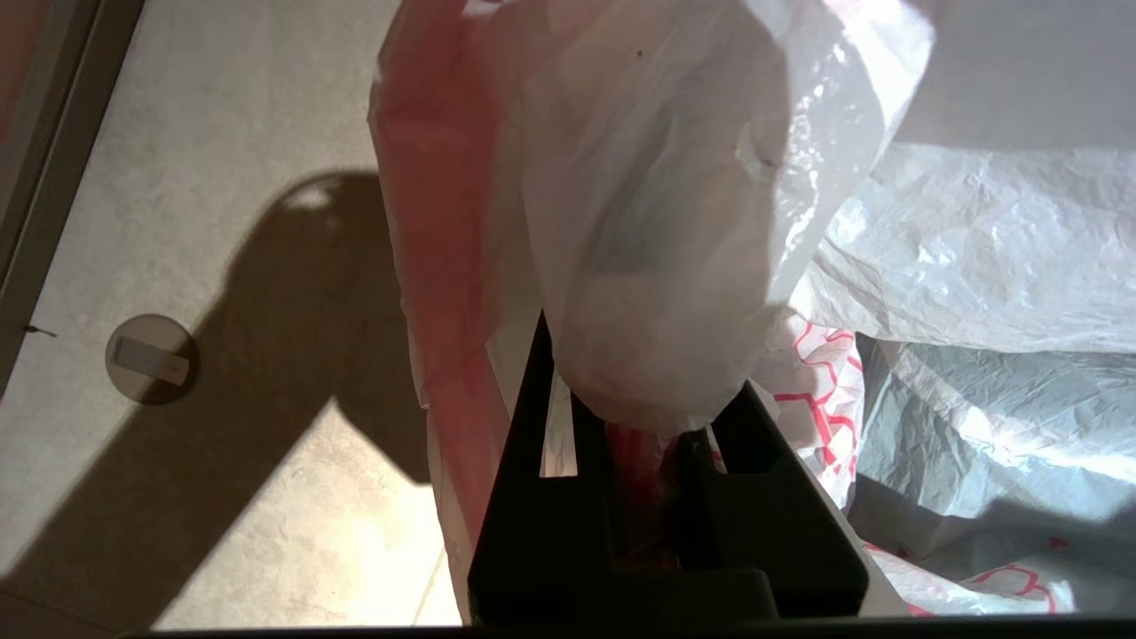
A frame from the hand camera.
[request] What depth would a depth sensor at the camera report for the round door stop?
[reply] 0.392 m.
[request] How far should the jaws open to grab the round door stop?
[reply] 0.063 m.
